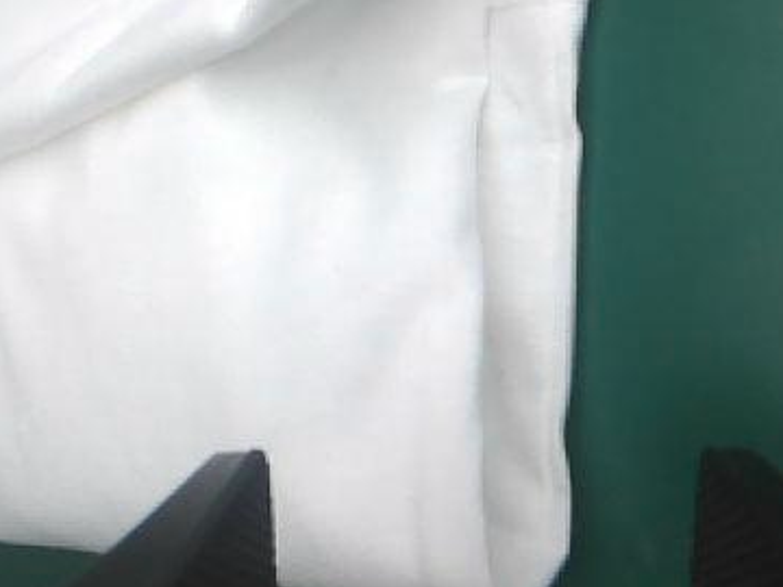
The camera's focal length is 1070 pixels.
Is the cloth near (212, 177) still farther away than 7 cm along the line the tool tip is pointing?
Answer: Yes
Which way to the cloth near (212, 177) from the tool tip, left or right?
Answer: Left
